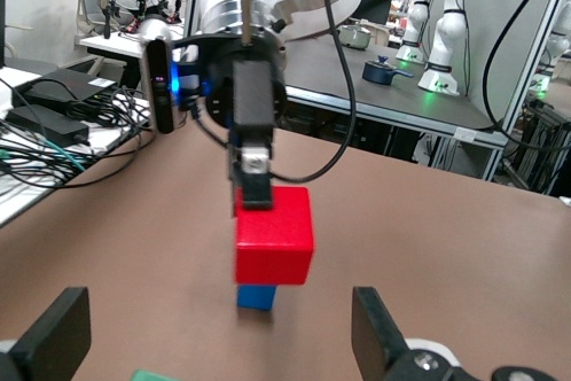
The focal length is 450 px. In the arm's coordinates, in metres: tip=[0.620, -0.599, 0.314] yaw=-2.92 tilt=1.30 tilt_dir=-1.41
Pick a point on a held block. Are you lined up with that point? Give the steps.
Held block: at (272, 234)
Where the gripper would land if lowered vertically: below the picture
Gap right in the picture ≈ 0.047 m
Gap up in the picture ≈ 0.189 m
Picture right, in the arm's axes = (cos(yaw), sin(yaw)) = (cos(-2.92), sin(-2.92)) = (-0.976, -0.220)
Picture up, in the arm's axes = (-sin(yaw), cos(yaw)) = (0.220, -0.976)
Move = gap right × picture right + gap up × picture up = 0.047 × (-0.976, -0.220) + 0.189 × (0.220, -0.976) = (-0.004, -0.195) m
Target = tip + move = (0.620, -0.599) + (-0.004, -0.195) = (0.616, -0.794) m
Distance to move = √((-0.004)² + (-0.195)²) = 0.195 m
Lined up (within 0.02 m)? 0.195 ≥ 0.02, so no
